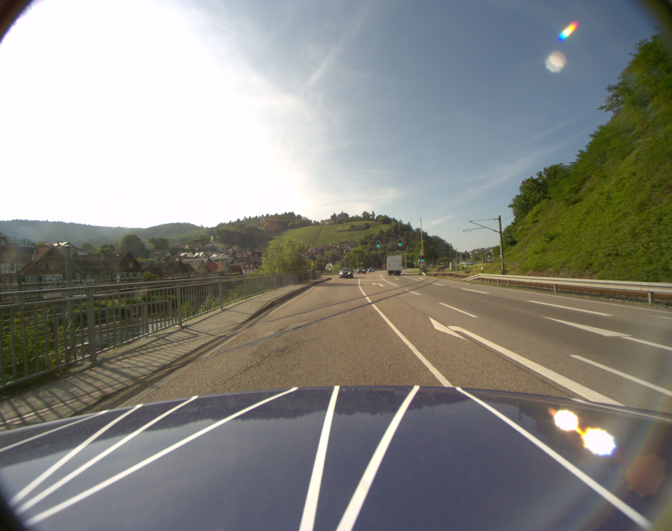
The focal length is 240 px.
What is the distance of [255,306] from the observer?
395 inches

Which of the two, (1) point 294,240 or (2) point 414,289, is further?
(1) point 294,240

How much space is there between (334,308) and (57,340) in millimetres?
7948

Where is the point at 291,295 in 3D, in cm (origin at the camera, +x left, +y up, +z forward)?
(273, -162, 1399)

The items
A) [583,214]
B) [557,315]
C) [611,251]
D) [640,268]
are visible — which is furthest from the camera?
[583,214]

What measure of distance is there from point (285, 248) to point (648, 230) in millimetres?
25984

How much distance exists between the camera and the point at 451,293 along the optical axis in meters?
14.9

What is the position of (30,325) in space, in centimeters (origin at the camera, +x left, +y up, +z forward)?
(468, -87, 361)

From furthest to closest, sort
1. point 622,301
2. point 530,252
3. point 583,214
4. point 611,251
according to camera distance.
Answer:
point 530,252 → point 583,214 → point 611,251 → point 622,301

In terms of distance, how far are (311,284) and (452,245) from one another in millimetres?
52850

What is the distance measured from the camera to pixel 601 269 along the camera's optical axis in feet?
53.5

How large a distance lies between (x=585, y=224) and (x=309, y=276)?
2987 centimetres

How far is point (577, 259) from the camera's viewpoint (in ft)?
62.3

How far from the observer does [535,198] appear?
7566 cm

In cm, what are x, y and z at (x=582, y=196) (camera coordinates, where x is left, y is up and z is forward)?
(-3284, 963, 3161)

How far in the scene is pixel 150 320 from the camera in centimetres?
564

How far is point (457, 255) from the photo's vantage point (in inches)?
2380

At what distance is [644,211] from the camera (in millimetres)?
17572

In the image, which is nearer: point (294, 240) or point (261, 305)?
point (261, 305)

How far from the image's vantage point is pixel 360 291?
1791 centimetres

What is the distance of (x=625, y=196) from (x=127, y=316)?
3489 cm

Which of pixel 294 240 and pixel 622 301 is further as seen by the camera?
pixel 294 240

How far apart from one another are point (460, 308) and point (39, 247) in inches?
3294
